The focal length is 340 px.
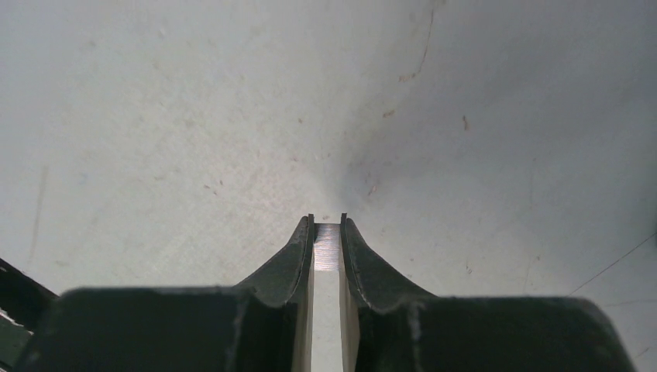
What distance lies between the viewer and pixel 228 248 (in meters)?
0.19

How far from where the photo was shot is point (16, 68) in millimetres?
159

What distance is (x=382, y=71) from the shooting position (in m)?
0.15

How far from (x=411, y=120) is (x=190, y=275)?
0.15m

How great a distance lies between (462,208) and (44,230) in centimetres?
23.4

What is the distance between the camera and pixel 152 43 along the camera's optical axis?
0.15 metres

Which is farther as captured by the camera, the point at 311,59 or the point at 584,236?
the point at 584,236

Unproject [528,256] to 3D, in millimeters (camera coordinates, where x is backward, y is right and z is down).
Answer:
(-183, 109, 39)

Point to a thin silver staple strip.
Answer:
(328,248)

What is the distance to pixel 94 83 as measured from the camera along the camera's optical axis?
16.0 centimetres

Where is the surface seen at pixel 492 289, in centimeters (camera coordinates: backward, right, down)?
(-19.1, 9.3, 6.0)

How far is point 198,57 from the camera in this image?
15.4 centimetres

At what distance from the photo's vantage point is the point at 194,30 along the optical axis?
0.493ft

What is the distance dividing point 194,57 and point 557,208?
19.6 centimetres

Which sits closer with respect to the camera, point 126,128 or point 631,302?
point 126,128

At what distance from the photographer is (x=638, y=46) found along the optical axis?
14.5 cm

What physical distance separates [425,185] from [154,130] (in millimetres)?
140
